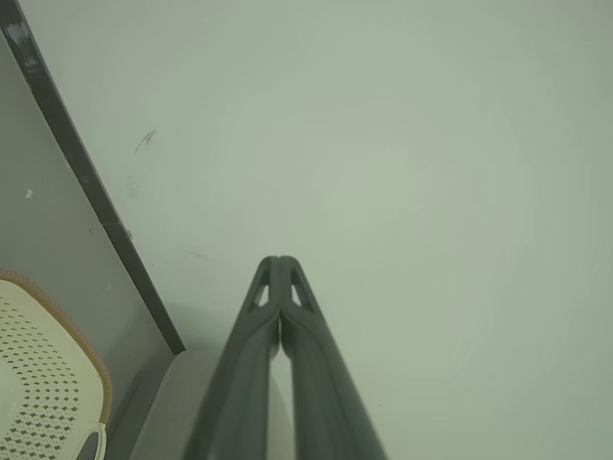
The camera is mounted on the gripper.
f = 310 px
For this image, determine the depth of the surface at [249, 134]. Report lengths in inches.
19.9 in

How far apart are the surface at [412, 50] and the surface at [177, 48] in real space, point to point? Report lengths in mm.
340 mm

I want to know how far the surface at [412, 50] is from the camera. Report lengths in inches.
16.9 in

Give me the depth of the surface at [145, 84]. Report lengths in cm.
46.6 cm

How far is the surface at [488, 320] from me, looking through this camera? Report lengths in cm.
69.6 cm

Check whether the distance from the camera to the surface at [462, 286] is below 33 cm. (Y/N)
N

